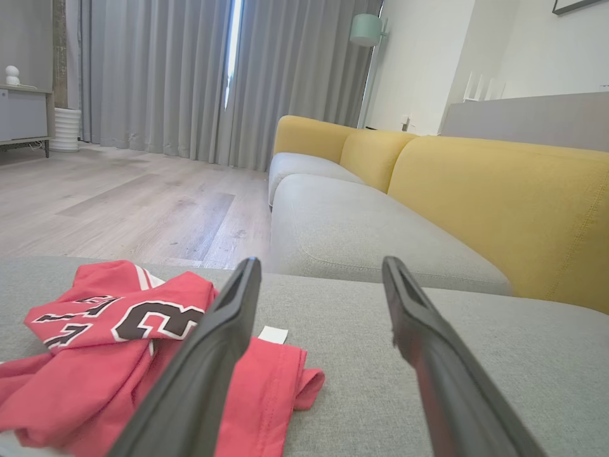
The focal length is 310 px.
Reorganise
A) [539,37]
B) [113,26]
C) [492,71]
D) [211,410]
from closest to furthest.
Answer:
[211,410] → [539,37] → [492,71] → [113,26]

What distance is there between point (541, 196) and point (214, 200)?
1.814 m

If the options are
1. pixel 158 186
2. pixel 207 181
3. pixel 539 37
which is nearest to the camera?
pixel 539 37

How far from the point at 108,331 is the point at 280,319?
16.3 centimetres

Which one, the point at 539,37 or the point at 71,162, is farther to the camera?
the point at 71,162

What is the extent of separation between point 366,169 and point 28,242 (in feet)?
5.691

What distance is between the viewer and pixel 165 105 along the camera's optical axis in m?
3.335

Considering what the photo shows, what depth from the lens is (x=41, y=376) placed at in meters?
0.165

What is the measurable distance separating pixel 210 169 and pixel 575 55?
286.9cm

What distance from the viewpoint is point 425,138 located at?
1504mm

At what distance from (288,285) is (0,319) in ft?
0.963

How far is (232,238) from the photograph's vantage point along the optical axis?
5.081 feet

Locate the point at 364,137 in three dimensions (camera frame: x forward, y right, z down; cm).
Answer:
(226.1, 43.7, -65.8)

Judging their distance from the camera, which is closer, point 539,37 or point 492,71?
point 539,37

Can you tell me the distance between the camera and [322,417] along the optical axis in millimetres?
222

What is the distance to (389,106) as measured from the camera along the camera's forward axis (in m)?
2.675

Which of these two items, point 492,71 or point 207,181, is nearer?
point 492,71

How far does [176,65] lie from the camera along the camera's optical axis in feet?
10.635

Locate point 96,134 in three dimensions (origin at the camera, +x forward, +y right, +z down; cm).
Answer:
(333.5, -216.6, -97.7)

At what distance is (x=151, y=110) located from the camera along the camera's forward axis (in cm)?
333.6

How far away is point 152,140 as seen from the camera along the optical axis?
11.239 feet

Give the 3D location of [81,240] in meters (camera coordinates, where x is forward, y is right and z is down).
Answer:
(1.245, -0.877, 0.050)

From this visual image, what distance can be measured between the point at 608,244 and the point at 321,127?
2374 millimetres
